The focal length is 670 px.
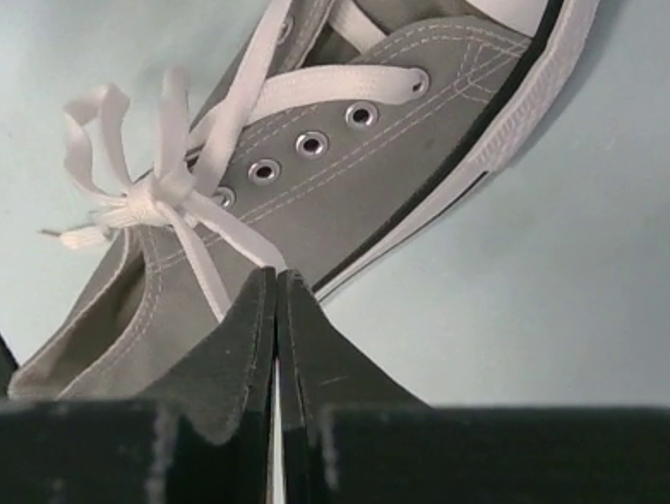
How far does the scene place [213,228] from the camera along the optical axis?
0.195 meters

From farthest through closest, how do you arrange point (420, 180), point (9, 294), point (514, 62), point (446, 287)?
point (9, 294)
point (446, 287)
point (420, 180)
point (514, 62)

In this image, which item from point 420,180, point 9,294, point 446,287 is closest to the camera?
point 420,180

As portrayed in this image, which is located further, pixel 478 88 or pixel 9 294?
pixel 9 294

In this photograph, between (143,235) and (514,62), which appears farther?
(143,235)

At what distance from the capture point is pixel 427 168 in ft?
0.669

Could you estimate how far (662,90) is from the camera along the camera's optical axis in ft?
0.646

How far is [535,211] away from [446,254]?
1.31 inches

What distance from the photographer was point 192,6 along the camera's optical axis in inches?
10.89

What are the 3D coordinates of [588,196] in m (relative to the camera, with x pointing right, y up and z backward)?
(0.077, 0.017, -0.210)

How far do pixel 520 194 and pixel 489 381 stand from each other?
0.063m

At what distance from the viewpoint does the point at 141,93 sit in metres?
0.296

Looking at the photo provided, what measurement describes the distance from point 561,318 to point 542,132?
0.192 ft

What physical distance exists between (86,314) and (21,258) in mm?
138

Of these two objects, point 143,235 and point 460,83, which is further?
point 143,235

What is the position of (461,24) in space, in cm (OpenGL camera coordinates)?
(3.4, 6.1, -17.9)

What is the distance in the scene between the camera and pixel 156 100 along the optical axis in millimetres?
292

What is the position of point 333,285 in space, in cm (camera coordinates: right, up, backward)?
(-0.1, -1.1, -23.9)

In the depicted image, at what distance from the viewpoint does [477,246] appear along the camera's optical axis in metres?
0.229

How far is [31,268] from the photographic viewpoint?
1.140 ft

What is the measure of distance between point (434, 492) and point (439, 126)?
17.1 centimetres

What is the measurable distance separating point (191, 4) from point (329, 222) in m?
0.130

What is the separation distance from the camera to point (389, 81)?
0.177 m
